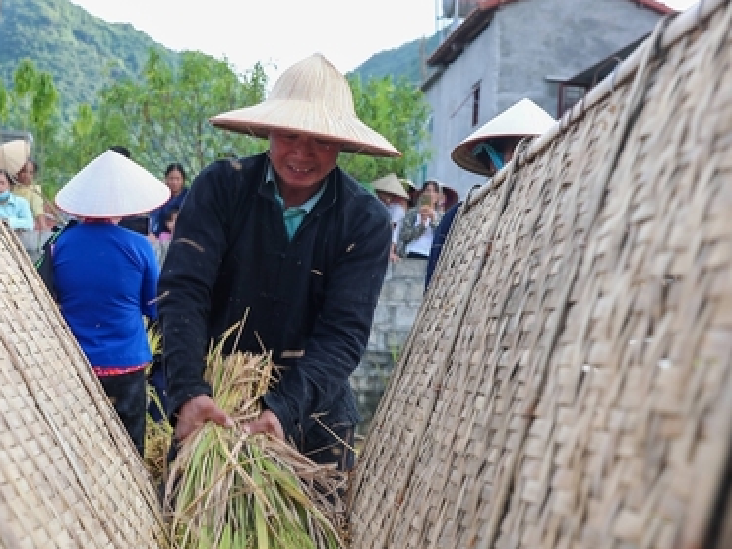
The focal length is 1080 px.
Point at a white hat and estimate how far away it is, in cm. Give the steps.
Pixel: (309, 111)
Endpoints: (217, 115), (400, 152)
Size in the image = sqrt((400 - 217)^2 + (152 - 115)^2) = 187 px
Actual size: about 46.0 cm
Distance = focal length * actual size / size in the image = 1080 * 46.0 / 187 = 265.7 cm
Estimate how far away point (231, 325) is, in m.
2.718
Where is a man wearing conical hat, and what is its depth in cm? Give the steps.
Pixel: (282, 264)
Endpoints: (262, 429), (305, 60)
Size in the image = sqrt((305 - 262)^2 + (429 - 60)^2) = 371 px
Actual size: about 91.9 cm
Distance = focal length * actual size / size in the image = 1080 * 91.9 / 371 = 267.5 cm
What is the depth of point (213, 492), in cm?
224.4
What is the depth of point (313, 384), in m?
2.555
